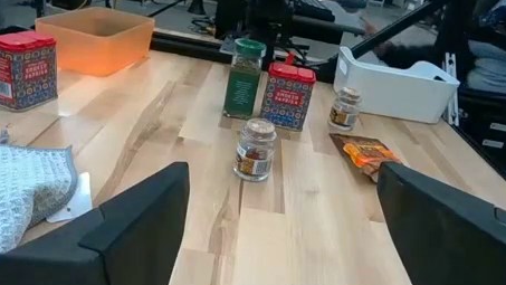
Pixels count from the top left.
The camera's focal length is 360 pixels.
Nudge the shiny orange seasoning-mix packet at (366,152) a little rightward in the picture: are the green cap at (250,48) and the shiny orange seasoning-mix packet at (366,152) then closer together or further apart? Further apart.
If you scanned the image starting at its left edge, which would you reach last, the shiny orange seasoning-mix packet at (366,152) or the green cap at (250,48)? The shiny orange seasoning-mix packet.
